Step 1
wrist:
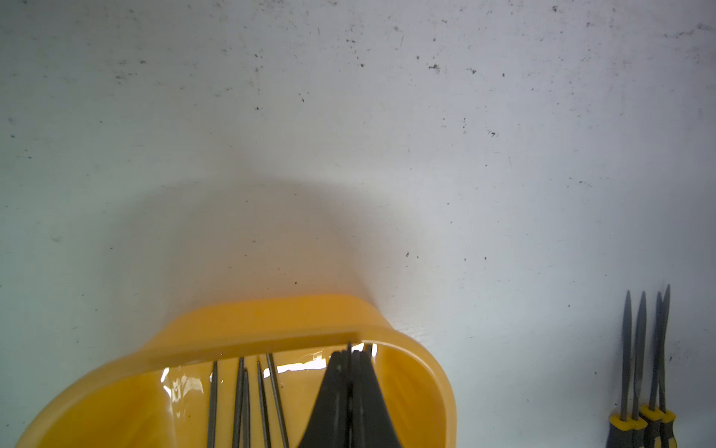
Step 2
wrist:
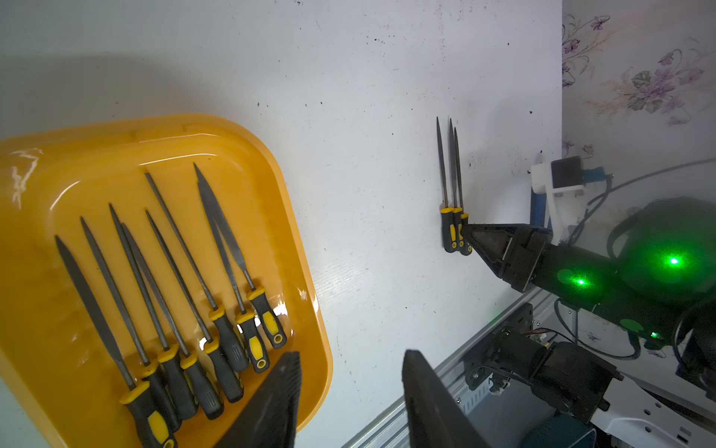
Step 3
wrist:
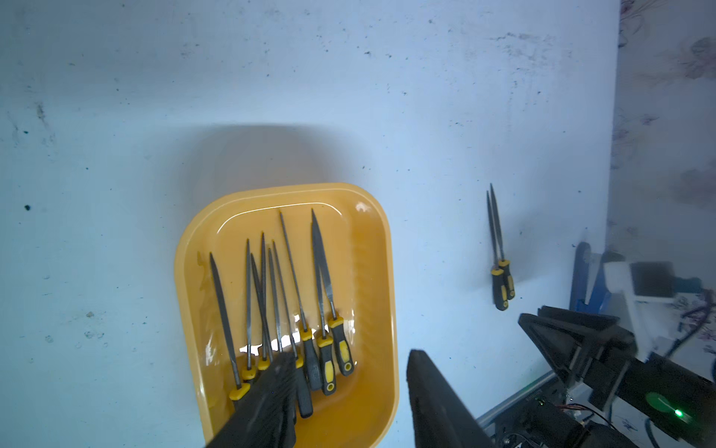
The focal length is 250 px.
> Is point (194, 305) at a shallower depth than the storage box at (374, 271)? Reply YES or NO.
YES.
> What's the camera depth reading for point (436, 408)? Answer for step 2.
65 millimeters.
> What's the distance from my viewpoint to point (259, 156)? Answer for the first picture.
145 millimeters.
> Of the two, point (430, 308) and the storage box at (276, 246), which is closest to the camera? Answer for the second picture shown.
The storage box at (276, 246).
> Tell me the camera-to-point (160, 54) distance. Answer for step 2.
192 millimeters.
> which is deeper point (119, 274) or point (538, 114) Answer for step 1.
Point (538, 114).
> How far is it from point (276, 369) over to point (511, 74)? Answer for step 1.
240 millimeters.
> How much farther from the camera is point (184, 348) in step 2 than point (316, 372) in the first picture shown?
50 millimeters.
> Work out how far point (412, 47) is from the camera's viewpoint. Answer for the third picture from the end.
155 millimeters.
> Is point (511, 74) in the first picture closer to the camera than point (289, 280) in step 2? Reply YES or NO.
YES.
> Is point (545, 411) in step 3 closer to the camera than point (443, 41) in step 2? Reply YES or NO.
NO.
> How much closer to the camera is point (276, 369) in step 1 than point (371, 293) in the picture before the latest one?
161 millimeters.
